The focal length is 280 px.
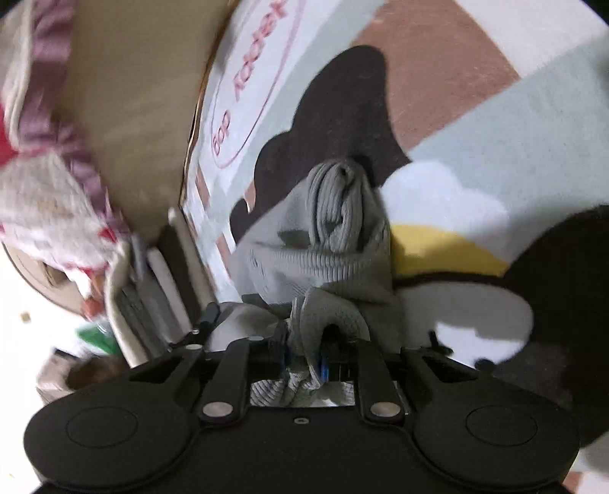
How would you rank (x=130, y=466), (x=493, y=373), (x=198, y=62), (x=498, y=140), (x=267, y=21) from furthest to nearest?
1. (x=198, y=62)
2. (x=267, y=21)
3. (x=493, y=373)
4. (x=498, y=140)
5. (x=130, y=466)

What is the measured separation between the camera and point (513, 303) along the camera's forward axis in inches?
3.78

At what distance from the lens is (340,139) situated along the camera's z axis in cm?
15.4

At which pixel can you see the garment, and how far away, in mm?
[335,228], 144 mm

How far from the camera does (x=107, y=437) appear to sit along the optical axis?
40 mm

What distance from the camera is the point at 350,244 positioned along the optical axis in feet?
0.452

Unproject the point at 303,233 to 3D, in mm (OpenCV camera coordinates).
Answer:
(3, -18, 165)

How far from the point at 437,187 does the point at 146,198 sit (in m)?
0.656

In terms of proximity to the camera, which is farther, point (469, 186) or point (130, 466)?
point (469, 186)

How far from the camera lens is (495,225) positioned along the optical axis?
0.312 feet

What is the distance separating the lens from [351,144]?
0.149 m

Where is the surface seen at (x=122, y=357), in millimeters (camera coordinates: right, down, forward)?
(-784, 420, 1035)

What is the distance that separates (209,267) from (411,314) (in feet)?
1.714

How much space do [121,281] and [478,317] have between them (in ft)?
2.226

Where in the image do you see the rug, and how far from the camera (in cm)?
[495,125], 7.8 cm

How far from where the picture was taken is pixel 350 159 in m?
0.149

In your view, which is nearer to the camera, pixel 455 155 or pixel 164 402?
pixel 164 402

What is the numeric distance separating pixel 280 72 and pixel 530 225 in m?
0.188

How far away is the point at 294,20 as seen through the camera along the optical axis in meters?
0.139
